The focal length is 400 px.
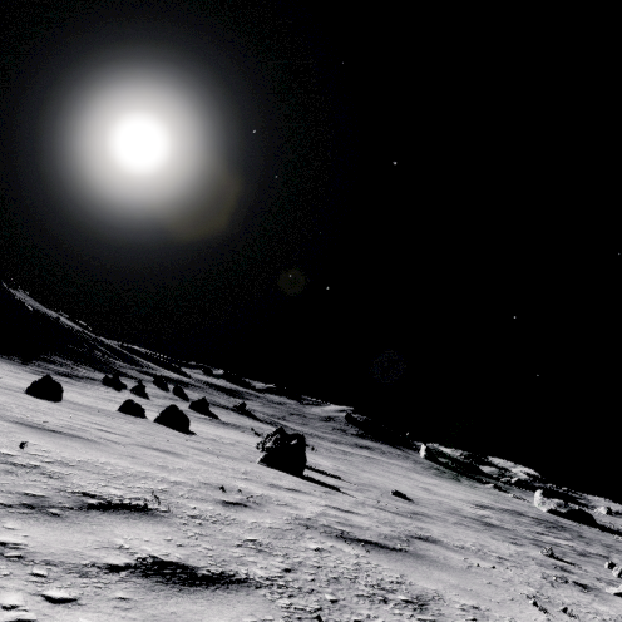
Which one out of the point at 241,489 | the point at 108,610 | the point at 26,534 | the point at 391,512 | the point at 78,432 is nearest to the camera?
the point at 108,610

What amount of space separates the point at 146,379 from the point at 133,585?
55.0m

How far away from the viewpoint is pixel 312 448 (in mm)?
29771

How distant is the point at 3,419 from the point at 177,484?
2585 millimetres

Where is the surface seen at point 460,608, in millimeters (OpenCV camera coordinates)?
(993, 1982, 2538)

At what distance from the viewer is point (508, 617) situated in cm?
263

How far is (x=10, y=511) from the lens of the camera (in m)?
2.15

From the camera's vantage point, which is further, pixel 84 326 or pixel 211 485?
pixel 84 326

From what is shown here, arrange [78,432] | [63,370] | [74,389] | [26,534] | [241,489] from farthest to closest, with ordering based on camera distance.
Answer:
[63,370]
[74,389]
[78,432]
[241,489]
[26,534]

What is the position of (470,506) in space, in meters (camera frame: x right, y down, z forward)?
(9.10, 11.20, 21.91)

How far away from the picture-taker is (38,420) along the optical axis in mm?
5720

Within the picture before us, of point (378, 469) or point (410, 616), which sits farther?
point (378, 469)

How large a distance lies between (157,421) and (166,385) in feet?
126

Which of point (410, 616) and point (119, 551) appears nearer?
point (119, 551)

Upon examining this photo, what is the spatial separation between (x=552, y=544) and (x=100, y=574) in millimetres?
15460

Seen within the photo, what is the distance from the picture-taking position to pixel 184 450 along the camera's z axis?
7604mm

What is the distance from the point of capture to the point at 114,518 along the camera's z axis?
2.48 metres

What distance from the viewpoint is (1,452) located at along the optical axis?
3366 millimetres

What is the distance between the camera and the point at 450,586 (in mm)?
3031

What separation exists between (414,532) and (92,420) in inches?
254

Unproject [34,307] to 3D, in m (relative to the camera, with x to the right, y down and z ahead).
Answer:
(-38.72, 0.03, 58.99)

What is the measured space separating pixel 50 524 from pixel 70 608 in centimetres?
88

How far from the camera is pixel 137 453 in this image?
531 cm
